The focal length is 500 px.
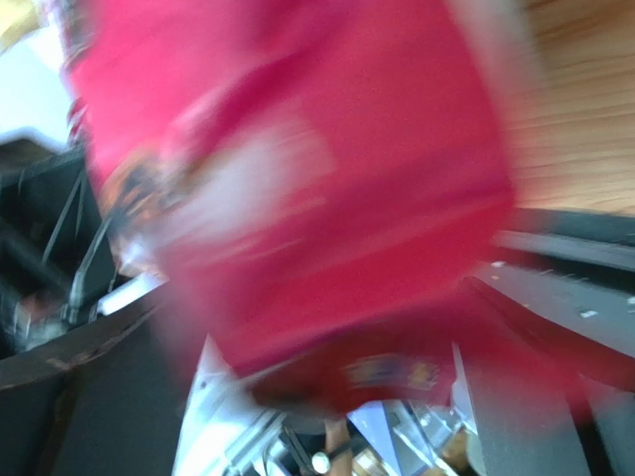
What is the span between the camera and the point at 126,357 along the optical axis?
9.4cm

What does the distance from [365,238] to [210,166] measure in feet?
0.10

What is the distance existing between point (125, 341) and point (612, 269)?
15.4cm

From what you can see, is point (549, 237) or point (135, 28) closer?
point (135, 28)

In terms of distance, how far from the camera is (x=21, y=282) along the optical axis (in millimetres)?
234

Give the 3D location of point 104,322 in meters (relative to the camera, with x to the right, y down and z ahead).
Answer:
(-0.044, 0.018, 0.105)

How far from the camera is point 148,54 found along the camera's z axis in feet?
0.28

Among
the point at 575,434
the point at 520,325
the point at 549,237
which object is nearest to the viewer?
the point at 575,434

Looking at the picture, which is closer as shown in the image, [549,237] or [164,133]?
[164,133]

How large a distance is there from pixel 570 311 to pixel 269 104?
175mm

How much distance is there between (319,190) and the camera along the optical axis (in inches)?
3.45

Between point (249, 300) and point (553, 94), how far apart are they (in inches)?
3.62

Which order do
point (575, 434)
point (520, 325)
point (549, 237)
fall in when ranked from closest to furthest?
point (575, 434) < point (520, 325) < point (549, 237)

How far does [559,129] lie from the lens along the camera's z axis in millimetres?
132

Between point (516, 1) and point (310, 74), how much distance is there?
0.06 m

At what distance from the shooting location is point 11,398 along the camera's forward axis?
0.06 metres

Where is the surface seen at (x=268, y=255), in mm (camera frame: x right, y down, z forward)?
(-9, 3, 92)

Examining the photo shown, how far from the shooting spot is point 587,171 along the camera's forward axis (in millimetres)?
136

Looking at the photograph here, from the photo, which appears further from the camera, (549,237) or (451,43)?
(549,237)

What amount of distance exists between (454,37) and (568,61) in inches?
1.83

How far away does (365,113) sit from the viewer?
8.4 centimetres

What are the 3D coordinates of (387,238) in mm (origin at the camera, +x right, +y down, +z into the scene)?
(13, 0, 91)

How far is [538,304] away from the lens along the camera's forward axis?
226mm
